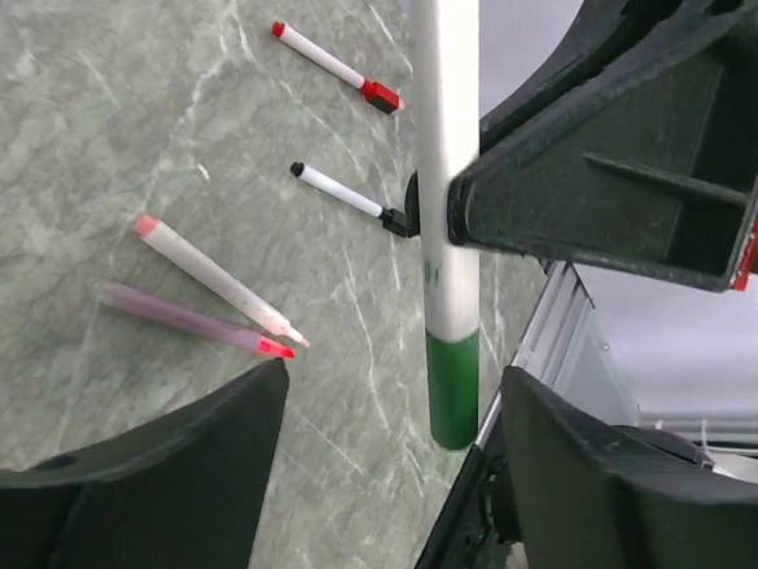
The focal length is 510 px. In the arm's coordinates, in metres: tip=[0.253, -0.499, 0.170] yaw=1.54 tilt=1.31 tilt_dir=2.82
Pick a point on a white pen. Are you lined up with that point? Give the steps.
White pen: pixel (447, 104)
Going straight down, the gripper lands at: (175, 408)
Error right in the picture ≈ -0.042 m (measured parallel to the ground, though from here the point appears right of the landing spot)
Error up in the picture ≈ 0.039 m
Picture right, in the arm's axes = (cos(yaw), sin(yaw)) = (cos(1.54), sin(1.54)) = (0.031, 1.000)
Picture up, in the arm's axes = (-sin(yaw), cos(yaw)) = (-1.000, 0.031)
Move = error right × picture right + error up × picture up = -0.042 × (0.031, 1.000) + 0.039 × (-1.000, 0.031) = (-0.040, -0.041) m
Target = tip + move = (0.253, -0.499) + (-0.040, -0.041) = (0.213, -0.540) m
Distance to move = √((-0.040)² + (-0.041)²) = 0.057 m
Lined up (within 0.02 m)? 0.057 ≥ 0.02, so no
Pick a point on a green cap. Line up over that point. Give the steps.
Green cap: pixel (452, 389)
Going straight down, the gripper lands at: (175, 408)
Error right in the picture ≈ -0.014 m (measured parallel to the ground, though from here the point appears right of the landing spot)
Error up in the picture ≈ -0.009 m (measured parallel to the ground, though from here the point appears above the landing spot)
Picture right, in the arm's axes = (cos(yaw), sin(yaw)) = (cos(1.54), sin(1.54)) = (0.031, 1.000)
Picture up, in the arm's axes = (-sin(yaw), cos(yaw)) = (-1.000, 0.031)
Move = error right × picture right + error up × picture up = -0.014 × (0.031, 1.000) + (-0.009) × (-1.000, 0.031) = (0.009, -0.014) m
Target = tip + move = (0.253, -0.499) + (0.009, -0.014) = (0.262, -0.513) m
Distance to move = √(0.009² + (-0.014)²) = 0.017 m
Lined up already (within 0.02 m)? 0.017 < 0.02, so yes
